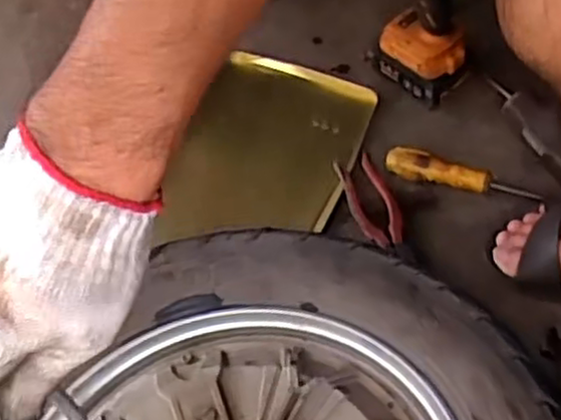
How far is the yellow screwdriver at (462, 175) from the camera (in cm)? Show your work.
Edges: (385, 157), (544, 200)
Real size across the view ≈ 17.7 cm
Size in the image = √((544 − 385)² + (200 − 157)²) = 165 px
Focal length ≈ 710 px
Depth = focal length × real size / size in the image = 710 × 17.7 / 165 = 76.2 cm
